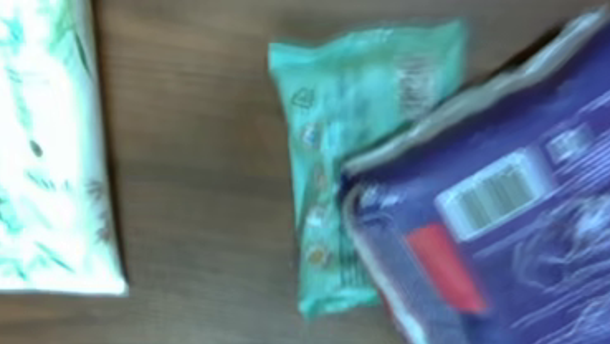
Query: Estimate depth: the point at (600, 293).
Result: 20.2 centimeters
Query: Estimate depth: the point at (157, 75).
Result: 25.6 centimeters
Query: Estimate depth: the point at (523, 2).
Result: 25.3 centimeters
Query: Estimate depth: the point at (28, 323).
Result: 28.1 centimeters
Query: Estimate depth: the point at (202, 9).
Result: 25.0 centimeters
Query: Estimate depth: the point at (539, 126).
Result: 18.9 centimeters
